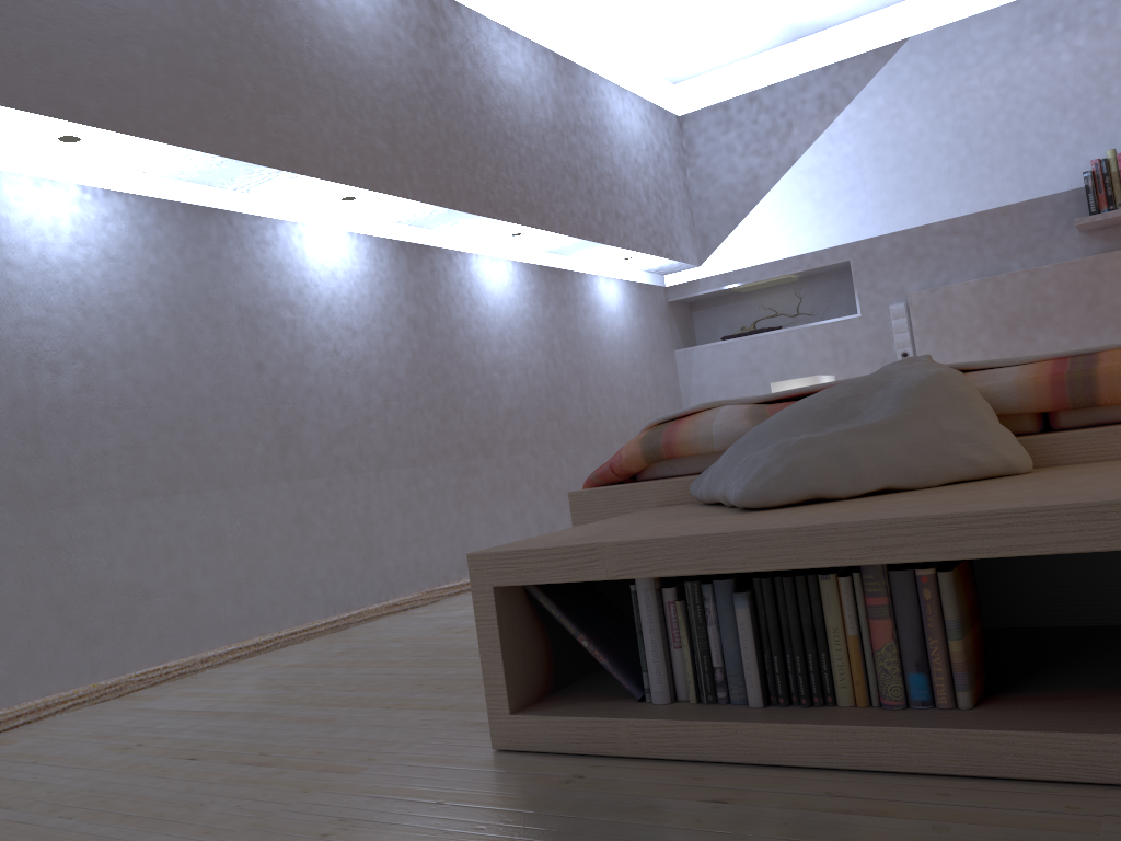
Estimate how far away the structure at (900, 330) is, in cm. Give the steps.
Endpoints: (898, 302), (905, 357)
Real span ~ 26.8 cm
Span in the image = sqrt((905 - 898)**2 + (357 - 302)**2) = 55 px
Focal length ~ 970 px
Depth = focal length * real span / span in the image = 970 * 26.8 / 55 = 472.7 cm
